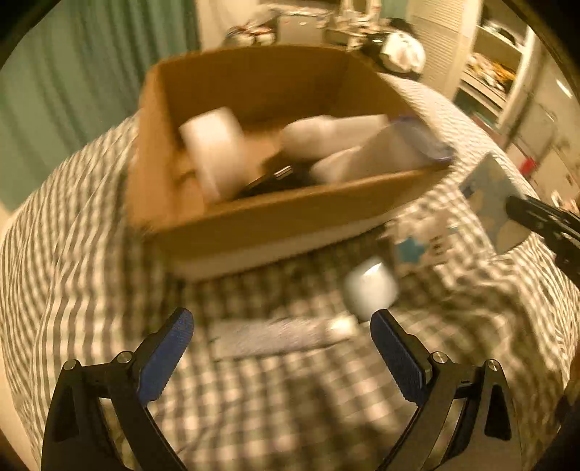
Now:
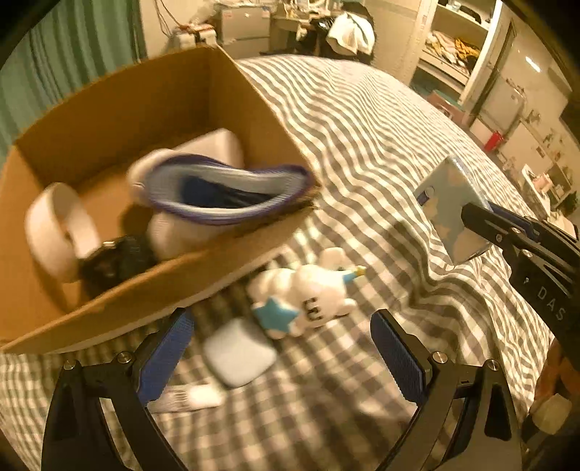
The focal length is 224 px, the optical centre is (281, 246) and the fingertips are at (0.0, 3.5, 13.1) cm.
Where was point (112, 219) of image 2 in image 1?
[254, 164]
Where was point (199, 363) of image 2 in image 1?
[337, 298]
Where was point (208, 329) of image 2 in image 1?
[347, 267]
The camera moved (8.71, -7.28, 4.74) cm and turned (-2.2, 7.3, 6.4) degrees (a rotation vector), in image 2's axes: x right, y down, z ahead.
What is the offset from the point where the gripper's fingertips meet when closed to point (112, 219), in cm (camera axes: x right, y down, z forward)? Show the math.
Match in image 1: (254, 164)
Lens distortion: too large to triangulate
Depth ≈ 17.4 cm
Right of the camera ≈ -16.7 cm
Down from the camera ≈ -2.7 cm
From the fingertips = (right, down, depth) - fingertips = (-16.7, -2.7, 17.4) - (0.0, 3.5, 13.1) = (-16.7, -6.2, 4.3) cm
Would the fingertips close on that exact spot? no
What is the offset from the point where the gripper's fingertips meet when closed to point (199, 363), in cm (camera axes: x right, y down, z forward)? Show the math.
Match in image 1: (337, 298)
Lens distortion: too large to triangulate
Depth ≈ 14.1 cm
Right of the camera ≈ -6.1 cm
Down from the camera ≈ 8.7 cm
From the fingertips = (right, down, depth) - fingertips = (-6.1, 8.7, 14.1) - (0.0, 3.5, 13.1) = (-6.1, 5.2, 1.0) cm
Would the fingertips close on that exact spot? no
